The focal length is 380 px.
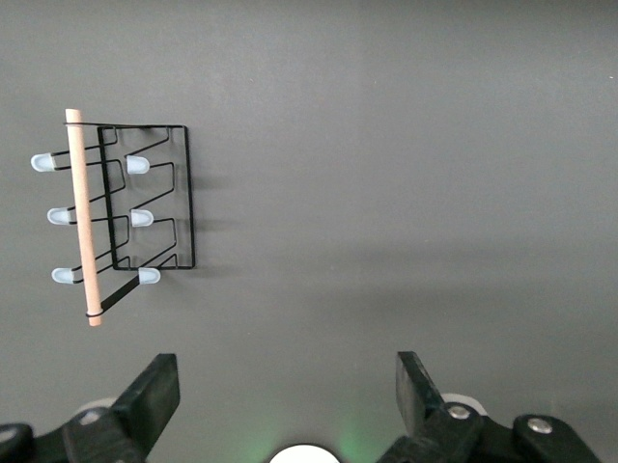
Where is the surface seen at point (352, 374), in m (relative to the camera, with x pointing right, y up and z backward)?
(0.072, -0.245, -0.658)

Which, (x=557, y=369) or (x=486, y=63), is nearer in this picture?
(x=486, y=63)

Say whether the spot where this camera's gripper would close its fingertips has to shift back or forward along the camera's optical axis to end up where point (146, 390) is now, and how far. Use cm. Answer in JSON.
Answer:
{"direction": "back", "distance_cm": 4.1}

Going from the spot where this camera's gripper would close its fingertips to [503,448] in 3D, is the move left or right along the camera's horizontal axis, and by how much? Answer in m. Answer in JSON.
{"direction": "right", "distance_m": 0.061}

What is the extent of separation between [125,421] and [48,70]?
61.8cm

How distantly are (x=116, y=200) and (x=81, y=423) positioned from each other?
1.814 feet

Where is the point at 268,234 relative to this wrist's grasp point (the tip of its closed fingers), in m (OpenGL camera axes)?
(-0.058, 0.064, -0.435)

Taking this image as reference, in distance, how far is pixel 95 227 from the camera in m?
0.597

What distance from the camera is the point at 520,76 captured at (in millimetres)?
545

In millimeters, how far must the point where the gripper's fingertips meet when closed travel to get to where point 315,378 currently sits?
530

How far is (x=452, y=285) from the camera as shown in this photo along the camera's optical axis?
0.620 metres

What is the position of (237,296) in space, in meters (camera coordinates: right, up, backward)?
(-0.125, -0.102, -0.623)

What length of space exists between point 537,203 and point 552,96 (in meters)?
0.159

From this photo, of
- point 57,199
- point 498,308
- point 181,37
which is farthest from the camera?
point 498,308

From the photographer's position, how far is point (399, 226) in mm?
596

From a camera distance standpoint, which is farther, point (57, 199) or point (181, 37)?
point (57, 199)

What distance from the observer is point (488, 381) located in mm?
661

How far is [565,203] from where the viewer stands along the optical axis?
0.589 metres

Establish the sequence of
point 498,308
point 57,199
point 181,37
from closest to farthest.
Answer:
point 181,37 → point 57,199 → point 498,308

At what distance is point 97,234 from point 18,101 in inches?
8.76

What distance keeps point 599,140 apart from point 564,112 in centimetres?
7.3

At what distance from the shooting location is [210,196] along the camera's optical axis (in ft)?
1.918

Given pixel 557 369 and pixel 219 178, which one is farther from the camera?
pixel 557 369

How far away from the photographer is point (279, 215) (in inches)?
23.31

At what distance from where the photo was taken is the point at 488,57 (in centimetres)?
53.9

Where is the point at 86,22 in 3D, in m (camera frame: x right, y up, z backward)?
(-0.322, 0.304, -0.529)

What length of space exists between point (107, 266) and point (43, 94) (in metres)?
0.275
